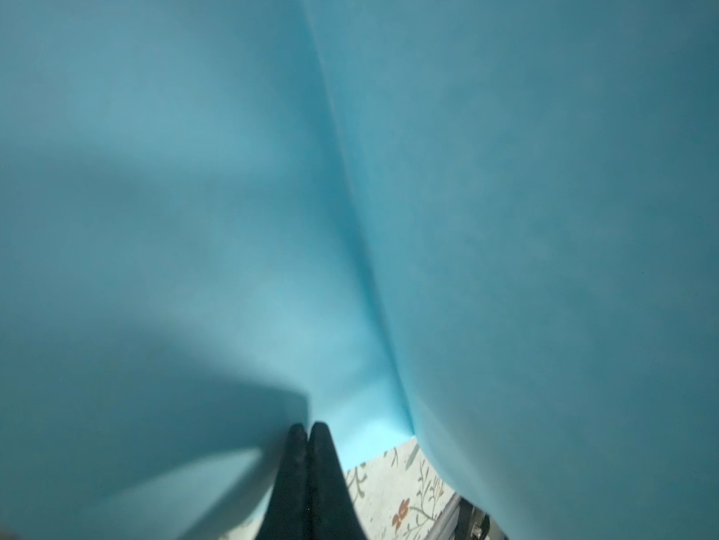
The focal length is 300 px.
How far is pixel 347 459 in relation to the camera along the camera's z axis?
11.9cm

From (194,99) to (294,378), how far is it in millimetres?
72

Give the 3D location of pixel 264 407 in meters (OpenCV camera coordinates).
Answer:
(-0.028, 0.037, 0.083)

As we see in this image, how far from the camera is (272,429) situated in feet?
0.286

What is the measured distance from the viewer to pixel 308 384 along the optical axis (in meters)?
0.094

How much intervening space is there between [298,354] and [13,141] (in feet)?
0.243

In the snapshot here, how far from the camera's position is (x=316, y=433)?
0.085 metres

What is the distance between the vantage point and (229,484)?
80 millimetres

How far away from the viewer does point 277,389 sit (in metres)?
0.085

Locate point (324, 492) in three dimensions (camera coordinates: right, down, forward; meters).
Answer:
(-0.008, 0.046, 0.067)

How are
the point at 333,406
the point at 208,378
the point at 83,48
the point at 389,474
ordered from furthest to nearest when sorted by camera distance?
the point at 389,474 → the point at 333,406 → the point at 208,378 → the point at 83,48

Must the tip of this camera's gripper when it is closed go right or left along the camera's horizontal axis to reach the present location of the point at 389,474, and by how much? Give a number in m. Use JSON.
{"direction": "right", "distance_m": 0.031}

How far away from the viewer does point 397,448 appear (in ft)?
0.531

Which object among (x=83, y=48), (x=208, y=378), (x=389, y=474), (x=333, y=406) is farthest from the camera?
(x=389, y=474)

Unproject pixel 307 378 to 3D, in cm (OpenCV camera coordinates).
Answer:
(-1.7, 3.2, 9.3)

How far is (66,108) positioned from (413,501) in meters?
0.237

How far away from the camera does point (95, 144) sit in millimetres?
43

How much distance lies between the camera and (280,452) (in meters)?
0.092

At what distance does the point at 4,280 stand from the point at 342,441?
0.106 m

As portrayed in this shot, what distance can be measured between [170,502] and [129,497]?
0.44 inches

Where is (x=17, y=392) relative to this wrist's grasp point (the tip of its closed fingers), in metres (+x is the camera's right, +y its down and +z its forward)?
(-0.042, -0.030, -0.050)

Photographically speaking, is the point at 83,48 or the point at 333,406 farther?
the point at 333,406

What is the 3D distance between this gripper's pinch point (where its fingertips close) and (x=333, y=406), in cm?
1.5

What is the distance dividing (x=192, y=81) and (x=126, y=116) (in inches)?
0.50

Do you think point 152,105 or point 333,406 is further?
point 333,406

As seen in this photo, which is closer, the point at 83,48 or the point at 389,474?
the point at 83,48
